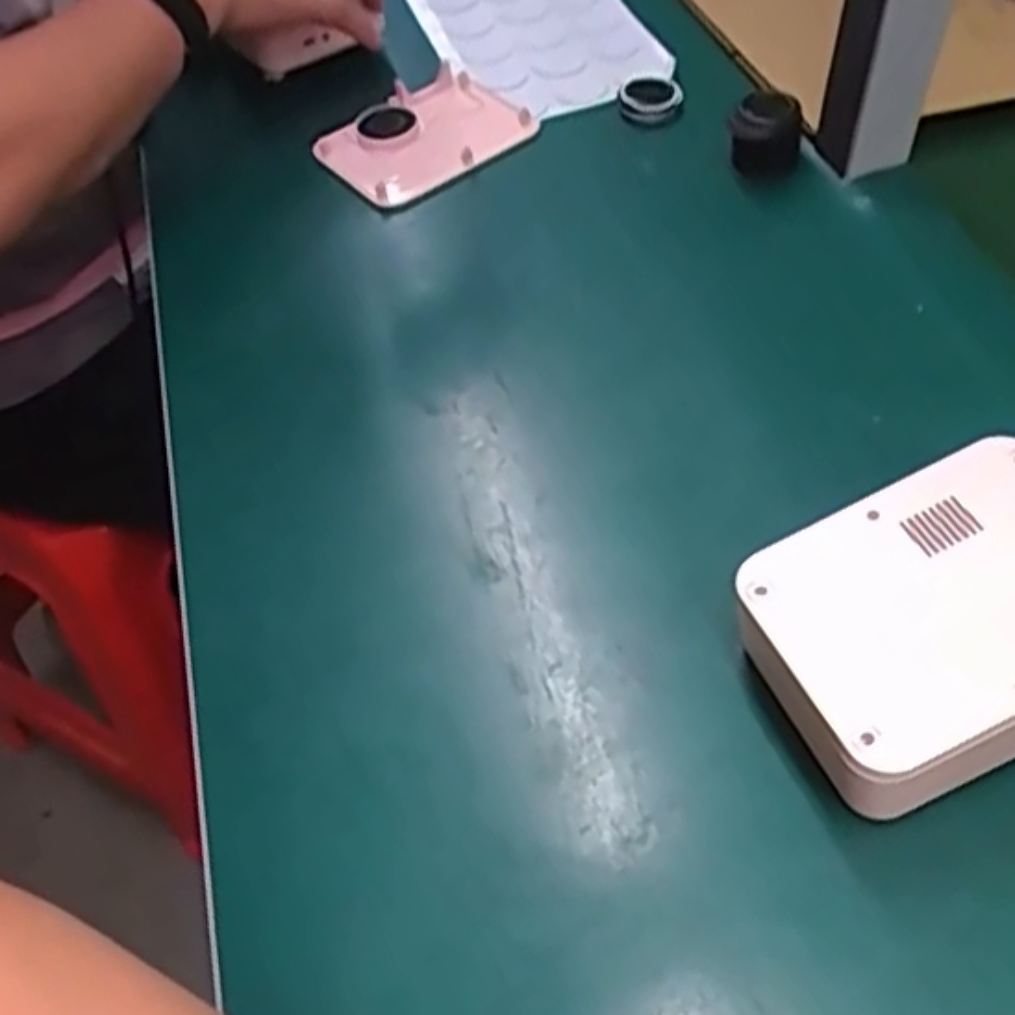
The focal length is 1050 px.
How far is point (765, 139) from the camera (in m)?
0.604
